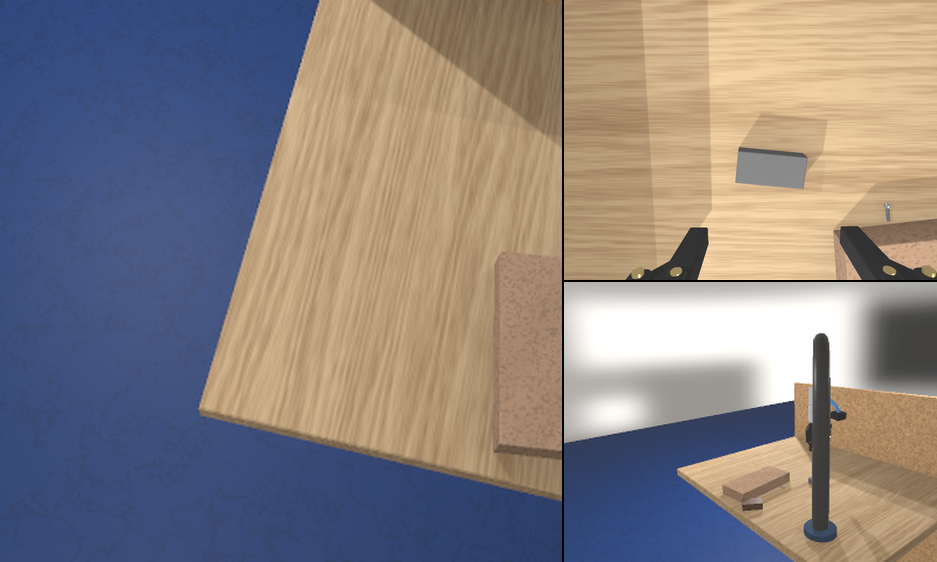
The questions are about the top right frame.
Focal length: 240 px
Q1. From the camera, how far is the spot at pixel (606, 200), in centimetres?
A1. 26.2

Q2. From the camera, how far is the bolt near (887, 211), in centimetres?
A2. 26.2

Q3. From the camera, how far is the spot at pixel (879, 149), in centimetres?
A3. 25.6

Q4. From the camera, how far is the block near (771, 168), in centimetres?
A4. 23.5

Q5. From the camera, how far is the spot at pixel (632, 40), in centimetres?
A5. 23.7

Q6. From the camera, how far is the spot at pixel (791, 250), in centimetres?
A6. 27.3

